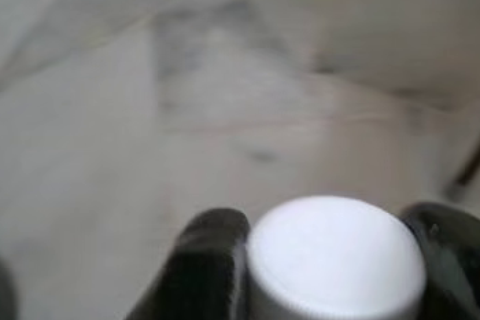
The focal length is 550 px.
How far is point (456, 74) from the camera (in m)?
0.853
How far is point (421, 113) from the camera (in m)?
0.838
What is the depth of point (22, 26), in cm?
82.9
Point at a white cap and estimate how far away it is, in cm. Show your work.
Location: (335, 264)
Endpoints: (251, 288), (423, 288)
Size in pixels = 423 - 251 = 172 px
Physical size: about 2.5 cm
Depth = focal length * physical size / size in pixels = 550 * 2.5 / 172 = 8.0 cm
